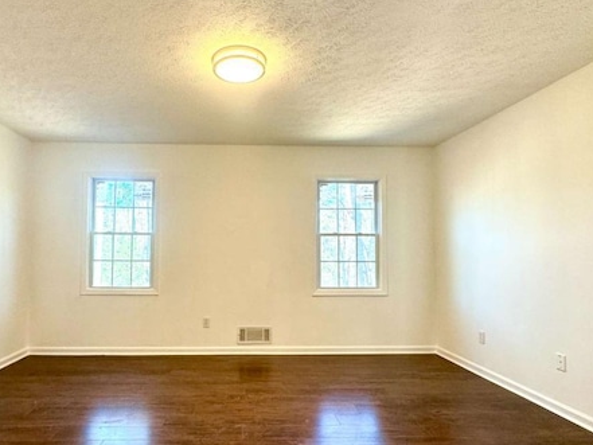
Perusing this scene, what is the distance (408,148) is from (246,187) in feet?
6.70

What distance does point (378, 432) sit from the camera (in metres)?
2.58

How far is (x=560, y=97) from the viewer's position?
325cm

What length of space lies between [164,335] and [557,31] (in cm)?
428

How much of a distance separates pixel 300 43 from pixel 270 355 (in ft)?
11.0

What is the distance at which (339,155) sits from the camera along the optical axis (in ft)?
16.2

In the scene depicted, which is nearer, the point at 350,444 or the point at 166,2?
the point at 166,2

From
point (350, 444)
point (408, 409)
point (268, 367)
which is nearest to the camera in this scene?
point (350, 444)

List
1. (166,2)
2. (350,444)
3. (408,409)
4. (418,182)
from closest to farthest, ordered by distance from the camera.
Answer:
(166,2) < (350,444) < (408,409) < (418,182)

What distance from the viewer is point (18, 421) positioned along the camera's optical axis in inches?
95.2

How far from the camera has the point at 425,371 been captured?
407 cm

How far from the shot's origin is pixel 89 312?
4230 mm

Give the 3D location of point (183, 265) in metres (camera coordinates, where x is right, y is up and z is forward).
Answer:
(-1.35, -0.51, 4.46)

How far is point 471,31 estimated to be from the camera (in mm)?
2457

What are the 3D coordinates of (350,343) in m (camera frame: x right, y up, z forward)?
(0.61, -1.46, 4.74)

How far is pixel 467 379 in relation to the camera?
3869 mm

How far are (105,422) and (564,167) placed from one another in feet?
12.4

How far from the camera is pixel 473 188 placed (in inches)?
169

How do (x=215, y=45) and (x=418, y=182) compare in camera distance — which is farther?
(x=418, y=182)

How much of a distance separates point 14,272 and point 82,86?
7.69ft

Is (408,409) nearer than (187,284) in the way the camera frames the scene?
Yes

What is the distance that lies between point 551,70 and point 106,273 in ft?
15.0

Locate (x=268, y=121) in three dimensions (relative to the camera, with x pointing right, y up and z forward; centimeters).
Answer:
(-31, 99, 390)
